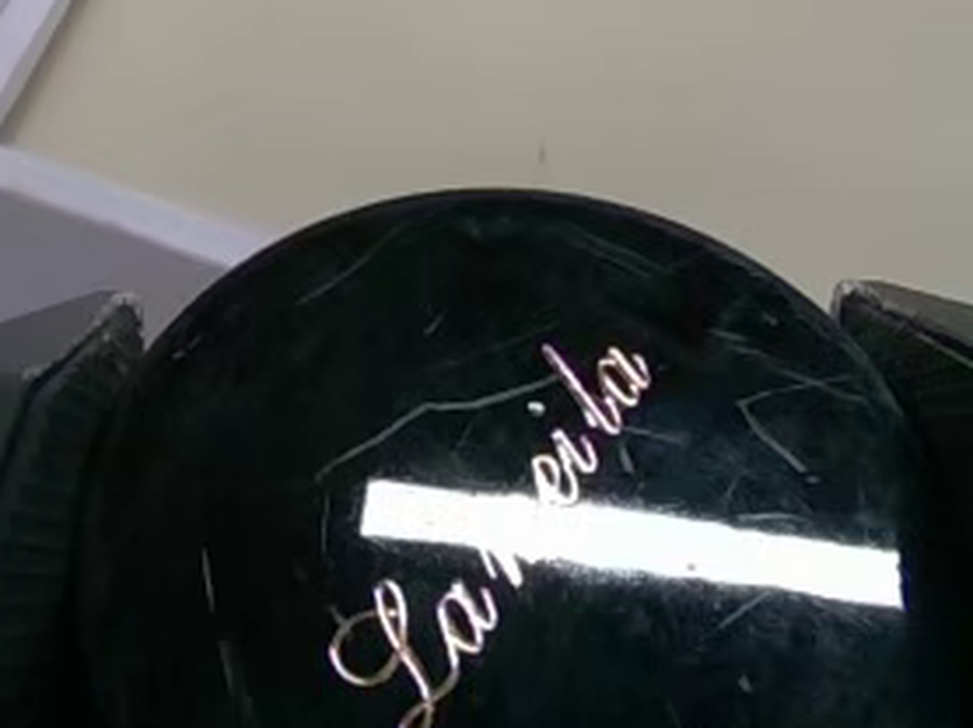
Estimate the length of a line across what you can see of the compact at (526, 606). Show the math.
True span ≈ 4.6 cm
Opposite edges: (84, 647), (935, 569)
Apparent span = √((935 - 84)² + (647 - 569)²) = 855 px
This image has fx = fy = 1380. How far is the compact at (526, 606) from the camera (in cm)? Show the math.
Depth = focal length · true span / apparent span = 1380 · 4.6 / 855 = 7.4 cm
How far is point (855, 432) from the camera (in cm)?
7.9
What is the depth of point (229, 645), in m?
0.071
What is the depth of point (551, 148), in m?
0.202
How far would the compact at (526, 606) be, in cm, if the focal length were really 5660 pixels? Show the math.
Depth = focal length · true span / apparent span = 5660 · 4.6 / 855 = 30.5 cm
